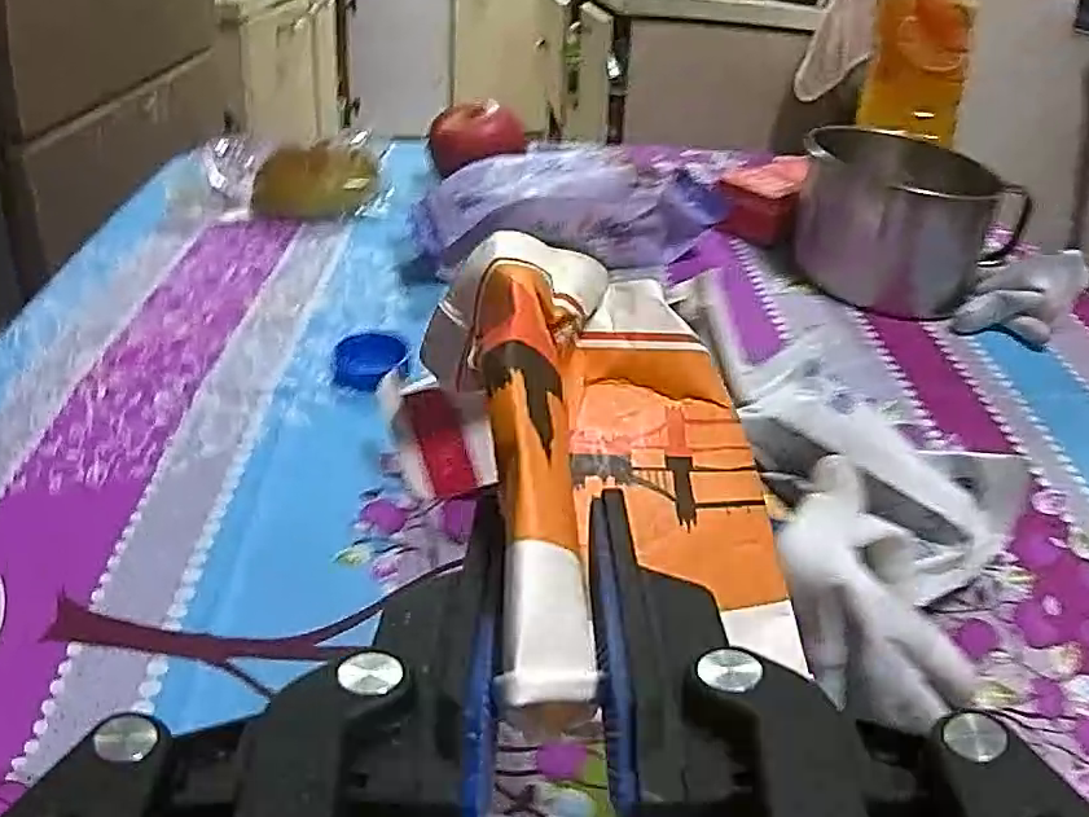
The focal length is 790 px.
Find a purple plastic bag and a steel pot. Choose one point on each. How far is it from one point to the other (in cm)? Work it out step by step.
Purple plastic bag: pixel (598, 202), depth ~ 47.9 cm
Steel pot: pixel (894, 215), depth ~ 44.2 cm
Difference across the image ~ 17.7 cm
Depth difference = 47.9 - 44.2 = 3.7 cm
Total distance = sqrt(difference across the image**2 + depth difference**2) = sqrt(17.7**2 + 3.7**2) = 18.1 cm
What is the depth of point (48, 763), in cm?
18.6
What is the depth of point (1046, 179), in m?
1.497
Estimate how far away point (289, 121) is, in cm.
192.2
